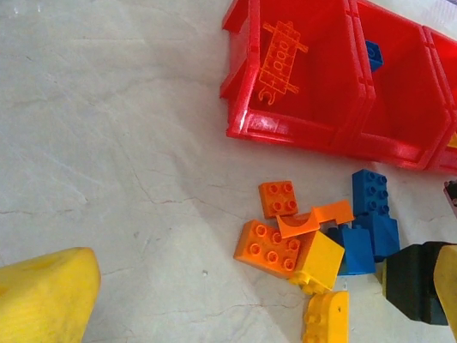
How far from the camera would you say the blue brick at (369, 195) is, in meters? The camera is 0.348 meters from the blue brick at (369, 195).
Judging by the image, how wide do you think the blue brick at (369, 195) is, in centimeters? 3.6 centimeters wide.
